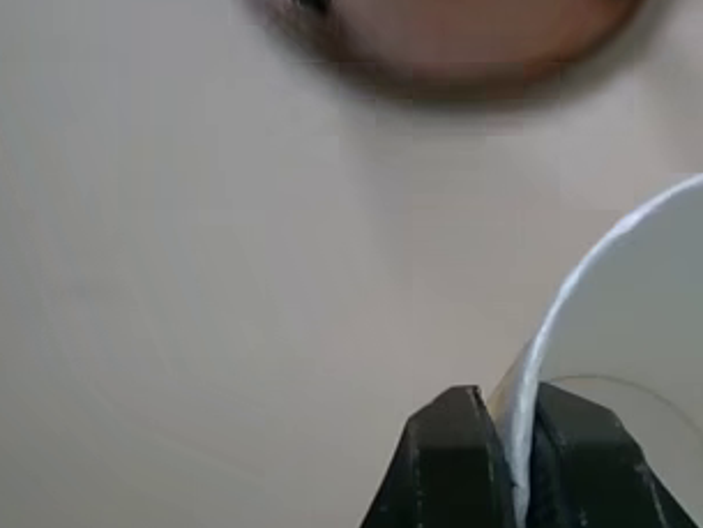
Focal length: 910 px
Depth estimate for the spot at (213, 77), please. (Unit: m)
I'd estimate 0.200 m.

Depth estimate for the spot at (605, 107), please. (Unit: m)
I'd estimate 0.200 m.

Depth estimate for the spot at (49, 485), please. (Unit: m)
I'd estimate 0.181 m.

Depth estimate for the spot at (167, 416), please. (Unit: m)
I'd estimate 0.184 m.

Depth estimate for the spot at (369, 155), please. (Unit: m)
I'd estimate 0.197 m.

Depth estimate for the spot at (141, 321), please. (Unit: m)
I'd estimate 0.188 m.

